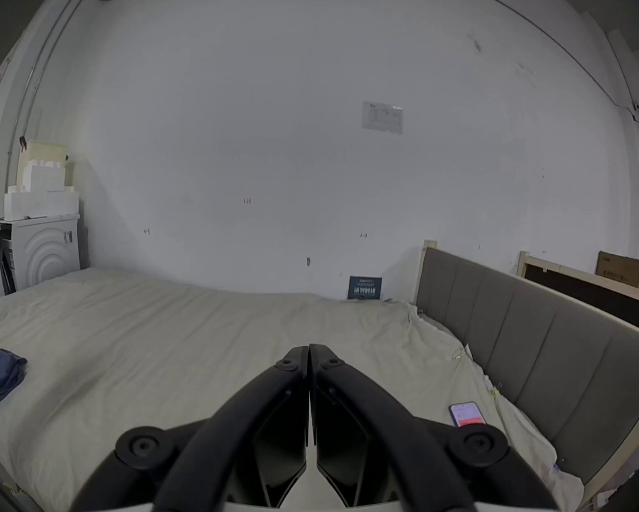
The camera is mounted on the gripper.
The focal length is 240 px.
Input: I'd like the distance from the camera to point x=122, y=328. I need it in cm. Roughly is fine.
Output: 59 cm
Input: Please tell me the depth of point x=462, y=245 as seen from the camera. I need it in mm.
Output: 1213 mm
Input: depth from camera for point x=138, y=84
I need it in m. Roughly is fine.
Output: 0.95 m
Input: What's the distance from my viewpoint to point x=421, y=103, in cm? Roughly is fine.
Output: 106 cm
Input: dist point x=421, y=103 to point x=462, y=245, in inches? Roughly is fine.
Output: 33 in
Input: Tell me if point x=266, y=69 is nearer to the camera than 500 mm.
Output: no
